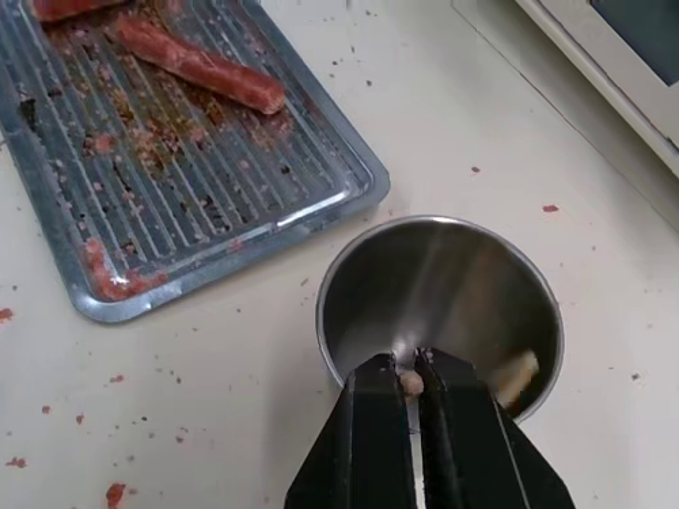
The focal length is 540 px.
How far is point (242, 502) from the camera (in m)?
0.193
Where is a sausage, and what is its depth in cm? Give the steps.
Position in the image: (197, 67)
Opposite edges: (115, 27), (283, 103)
Size in the image = √((283 - 115)² + (103 - 27)²) = 184 px
Actual size ≈ 9.5 cm
Depth = focal length · actual size / size in the image = 540 · 9.5 / 184 = 27.9 cm
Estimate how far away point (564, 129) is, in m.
0.308
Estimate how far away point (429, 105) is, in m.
0.303
